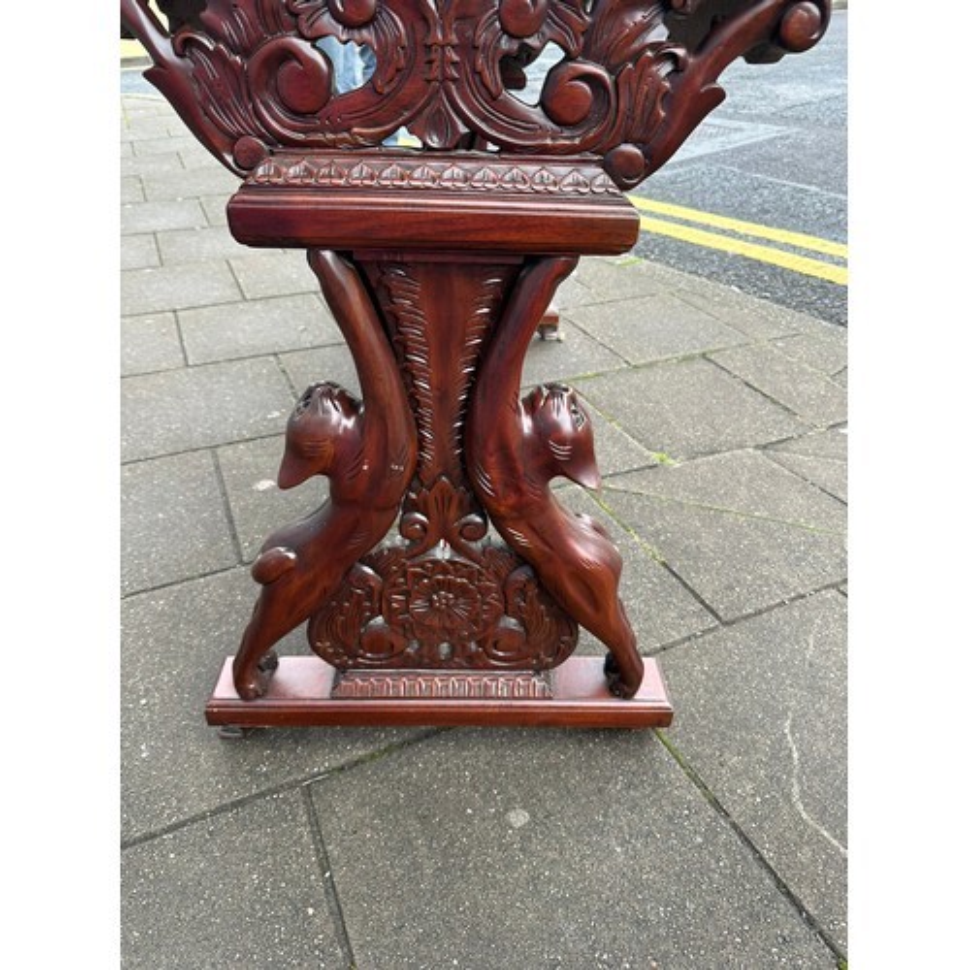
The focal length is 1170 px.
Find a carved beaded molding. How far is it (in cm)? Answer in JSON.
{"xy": [431, 173], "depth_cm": 107.6}
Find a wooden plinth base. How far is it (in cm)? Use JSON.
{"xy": [559, 711], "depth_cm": 132.3}
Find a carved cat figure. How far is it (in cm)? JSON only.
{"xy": [350, 468], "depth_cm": 120.7}
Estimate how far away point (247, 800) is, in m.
1.271
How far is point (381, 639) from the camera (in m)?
1.313
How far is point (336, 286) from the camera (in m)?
1.125
